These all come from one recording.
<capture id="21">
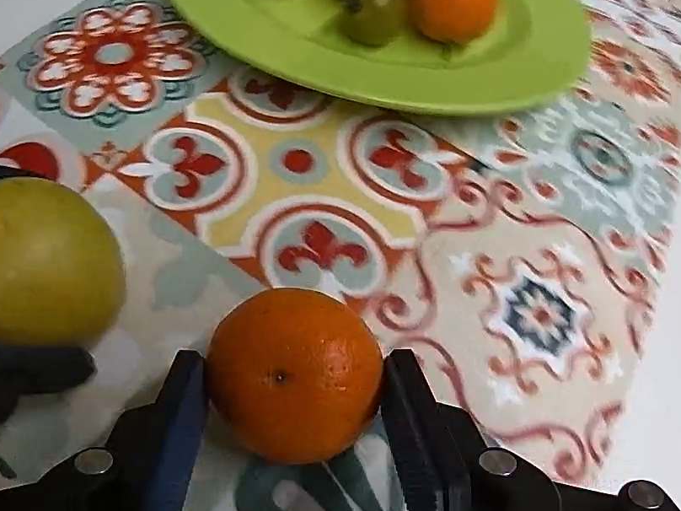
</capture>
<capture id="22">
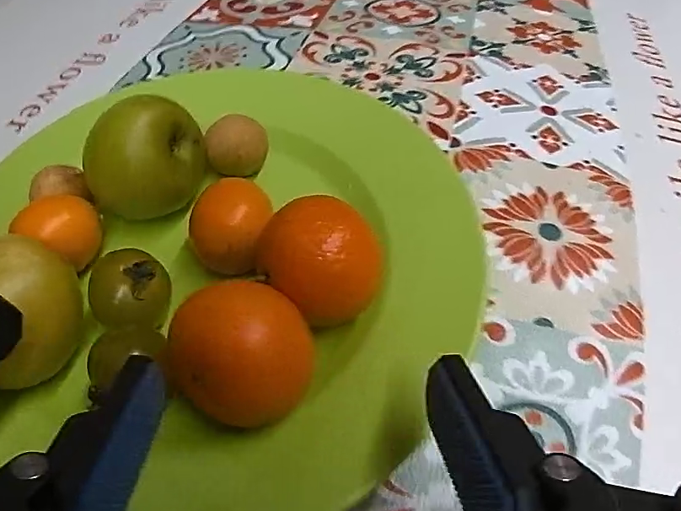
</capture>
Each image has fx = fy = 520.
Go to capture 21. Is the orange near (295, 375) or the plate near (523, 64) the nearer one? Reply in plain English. Between the orange near (295, 375) and the plate near (523, 64), the one that comes first in depth is the orange.
